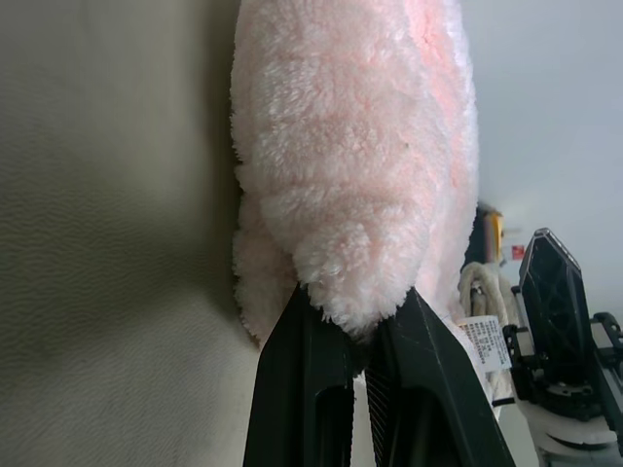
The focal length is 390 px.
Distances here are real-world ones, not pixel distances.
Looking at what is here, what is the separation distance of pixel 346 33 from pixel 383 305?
0.185ft

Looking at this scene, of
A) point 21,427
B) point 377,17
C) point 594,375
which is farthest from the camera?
point 594,375

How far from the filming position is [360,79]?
78 mm

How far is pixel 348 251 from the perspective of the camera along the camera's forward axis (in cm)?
6.5

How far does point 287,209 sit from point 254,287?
31mm

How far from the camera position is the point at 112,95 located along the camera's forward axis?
7.5 cm

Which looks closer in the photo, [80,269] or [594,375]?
[80,269]

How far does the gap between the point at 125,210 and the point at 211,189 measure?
0.082 feet

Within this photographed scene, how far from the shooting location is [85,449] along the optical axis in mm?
69

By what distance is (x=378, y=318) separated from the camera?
6.6 cm

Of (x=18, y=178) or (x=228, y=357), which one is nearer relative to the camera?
(x=18, y=178)

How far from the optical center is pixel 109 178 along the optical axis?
74 millimetres

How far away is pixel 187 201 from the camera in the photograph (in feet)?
0.29

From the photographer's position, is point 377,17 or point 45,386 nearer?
point 45,386

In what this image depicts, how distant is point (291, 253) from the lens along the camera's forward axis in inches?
3.03

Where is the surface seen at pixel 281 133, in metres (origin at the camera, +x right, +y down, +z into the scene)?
(-0.006, -0.020, 0.077)

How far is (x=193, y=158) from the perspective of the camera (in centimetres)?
9.1

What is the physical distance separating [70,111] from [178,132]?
23 mm

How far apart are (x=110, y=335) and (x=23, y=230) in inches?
0.98

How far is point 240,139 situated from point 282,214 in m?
0.03

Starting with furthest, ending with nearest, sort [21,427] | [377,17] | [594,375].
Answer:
[594,375] → [377,17] → [21,427]

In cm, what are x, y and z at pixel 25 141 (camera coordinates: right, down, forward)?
(-4.7, -1.6, 6.2)

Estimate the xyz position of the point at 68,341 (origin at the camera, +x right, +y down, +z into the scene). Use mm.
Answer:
(-43, 19, 67)
